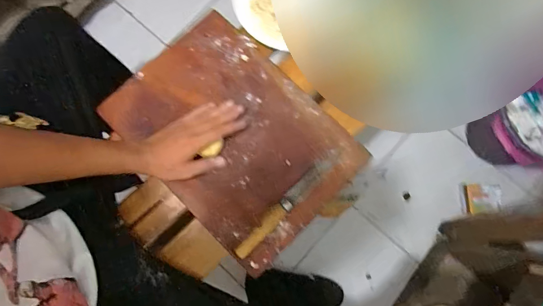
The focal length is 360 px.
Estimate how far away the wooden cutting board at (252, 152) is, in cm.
62.1
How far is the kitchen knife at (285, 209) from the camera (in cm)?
58.0
